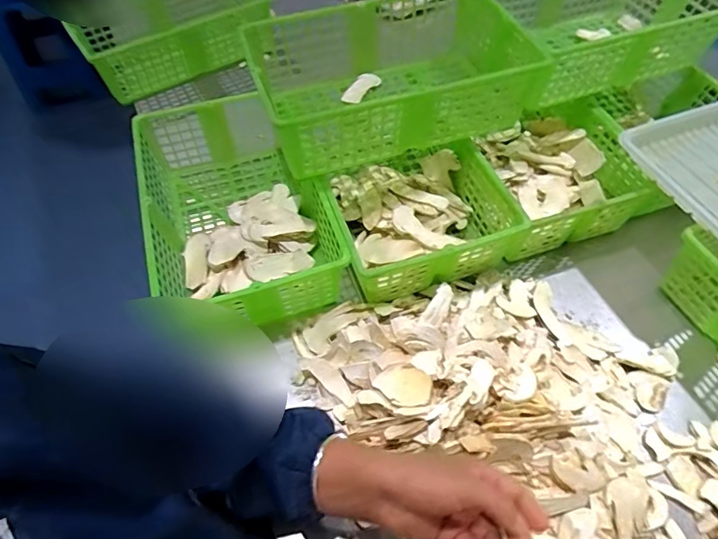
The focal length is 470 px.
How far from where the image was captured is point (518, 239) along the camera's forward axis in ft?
1.92

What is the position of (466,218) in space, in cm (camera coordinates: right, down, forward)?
(15.1, -7.1, 66.1)

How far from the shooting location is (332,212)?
1.866 ft

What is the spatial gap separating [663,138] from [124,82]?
0.89 meters

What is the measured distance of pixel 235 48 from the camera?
888mm

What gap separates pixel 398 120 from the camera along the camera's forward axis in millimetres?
547

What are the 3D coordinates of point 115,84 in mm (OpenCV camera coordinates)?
(-433, -328, 838)

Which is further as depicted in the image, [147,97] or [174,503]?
[147,97]

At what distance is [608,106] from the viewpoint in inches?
33.64

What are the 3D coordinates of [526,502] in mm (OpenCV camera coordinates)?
(133, 184, 373)

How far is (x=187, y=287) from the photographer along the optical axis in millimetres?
593

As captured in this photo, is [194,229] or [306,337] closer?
[306,337]

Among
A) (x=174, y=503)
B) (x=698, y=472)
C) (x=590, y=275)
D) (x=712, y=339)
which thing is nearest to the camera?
(x=174, y=503)

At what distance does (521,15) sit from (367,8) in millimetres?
291

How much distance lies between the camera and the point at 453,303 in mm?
567

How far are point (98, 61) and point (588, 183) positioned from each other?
82.2 centimetres

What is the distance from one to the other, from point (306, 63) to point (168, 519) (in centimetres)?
59.3

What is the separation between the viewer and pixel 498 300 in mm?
606

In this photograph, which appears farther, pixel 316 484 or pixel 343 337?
pixel 343 337

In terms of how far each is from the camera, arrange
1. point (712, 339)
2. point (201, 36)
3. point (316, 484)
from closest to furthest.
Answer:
point (316, 484), point (712, 339), point (201, 36)

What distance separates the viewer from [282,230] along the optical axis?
62.4 cm

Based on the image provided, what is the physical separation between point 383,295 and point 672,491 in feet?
1.19

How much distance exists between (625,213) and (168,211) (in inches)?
24.71
